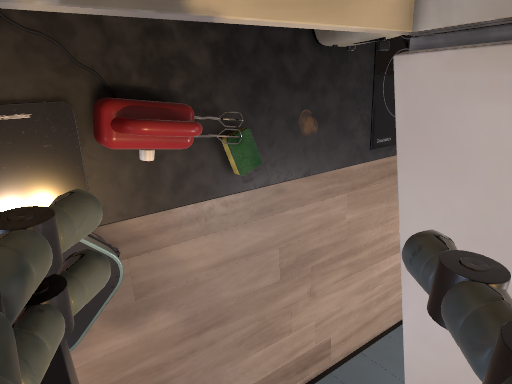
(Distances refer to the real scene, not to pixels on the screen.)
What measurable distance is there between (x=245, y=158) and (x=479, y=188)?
56.0 cm

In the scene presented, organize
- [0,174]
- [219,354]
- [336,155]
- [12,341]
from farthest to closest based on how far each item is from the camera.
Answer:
1. [219,354]
2. [336,155]
3. [0,174]
4. [12,341]

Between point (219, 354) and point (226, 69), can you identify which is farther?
point (219, 354)

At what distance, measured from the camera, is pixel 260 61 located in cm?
81.6

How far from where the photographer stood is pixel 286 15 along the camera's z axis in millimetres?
224

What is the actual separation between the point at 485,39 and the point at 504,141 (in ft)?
0.26

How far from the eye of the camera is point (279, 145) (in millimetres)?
900

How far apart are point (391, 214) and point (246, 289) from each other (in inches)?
56.17

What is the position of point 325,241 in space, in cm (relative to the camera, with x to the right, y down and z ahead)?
(48.3, 34.4, 247.8)

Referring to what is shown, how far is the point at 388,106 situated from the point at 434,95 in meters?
0.88

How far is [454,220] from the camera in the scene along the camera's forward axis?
1.065 ft

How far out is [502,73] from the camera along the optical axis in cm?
25.2

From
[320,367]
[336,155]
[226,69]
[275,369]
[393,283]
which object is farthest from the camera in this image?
[393,283]

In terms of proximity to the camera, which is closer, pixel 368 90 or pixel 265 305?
pixel 368 90

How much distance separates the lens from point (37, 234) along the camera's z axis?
3.63 inches

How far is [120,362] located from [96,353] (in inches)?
5.60

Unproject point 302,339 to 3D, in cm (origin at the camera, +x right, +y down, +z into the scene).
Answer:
(33.4, 106.0, 256.2)

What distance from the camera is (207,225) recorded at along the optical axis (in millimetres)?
1890

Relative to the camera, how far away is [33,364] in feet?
0.28

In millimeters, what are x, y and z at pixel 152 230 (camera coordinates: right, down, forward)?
(-498, 185, 1716)

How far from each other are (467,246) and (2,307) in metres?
0.35

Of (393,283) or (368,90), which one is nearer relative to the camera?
(368,90)

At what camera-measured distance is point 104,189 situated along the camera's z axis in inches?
26.64
